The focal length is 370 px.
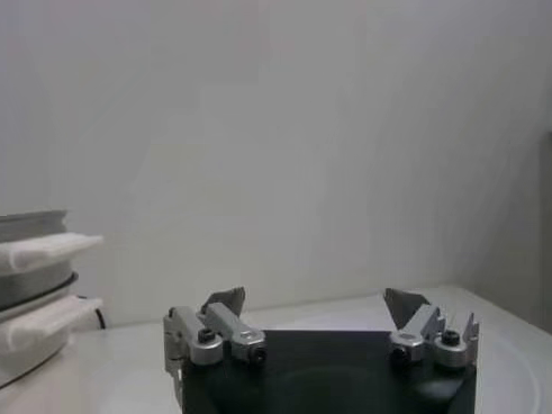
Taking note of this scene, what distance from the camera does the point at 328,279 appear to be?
709 mm

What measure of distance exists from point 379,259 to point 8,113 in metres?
0.73

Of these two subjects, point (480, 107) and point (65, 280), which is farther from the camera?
point (480, 107)

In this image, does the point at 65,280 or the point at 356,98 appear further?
the point at 356,98

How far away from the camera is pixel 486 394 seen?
0.34 m

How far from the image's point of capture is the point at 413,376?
5.14 inches

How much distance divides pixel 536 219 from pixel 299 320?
0.53m

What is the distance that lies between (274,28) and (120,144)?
0.35 meters

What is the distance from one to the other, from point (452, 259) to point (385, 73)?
388 millimetres

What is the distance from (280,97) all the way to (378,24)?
0.23 metres

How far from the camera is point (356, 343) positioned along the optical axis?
154mm

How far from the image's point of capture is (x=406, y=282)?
715mm

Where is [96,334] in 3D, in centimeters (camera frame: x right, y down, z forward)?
(-31.7, 22.5, 66.6)

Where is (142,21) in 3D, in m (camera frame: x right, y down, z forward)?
(-0.238, -0.330, 0.672)

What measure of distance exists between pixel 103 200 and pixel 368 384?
0.66 m

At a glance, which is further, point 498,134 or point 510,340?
point 498,134

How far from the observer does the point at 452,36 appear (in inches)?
27.00

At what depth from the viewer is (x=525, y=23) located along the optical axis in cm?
68.9

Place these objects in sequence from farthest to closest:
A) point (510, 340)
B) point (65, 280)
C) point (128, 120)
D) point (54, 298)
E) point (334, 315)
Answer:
1. point (128, 120)
2. point (334, 315)
3. point (510, 340)
4. point (65, 280)
5. point (54, 298)

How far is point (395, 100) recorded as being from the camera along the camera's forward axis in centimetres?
69.1

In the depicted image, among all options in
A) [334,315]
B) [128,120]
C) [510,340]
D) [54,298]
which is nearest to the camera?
[54,298]

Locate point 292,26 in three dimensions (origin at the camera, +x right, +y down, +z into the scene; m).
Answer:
(0.032, -0.331, 0.675)

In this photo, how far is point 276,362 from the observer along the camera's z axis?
0.463ft
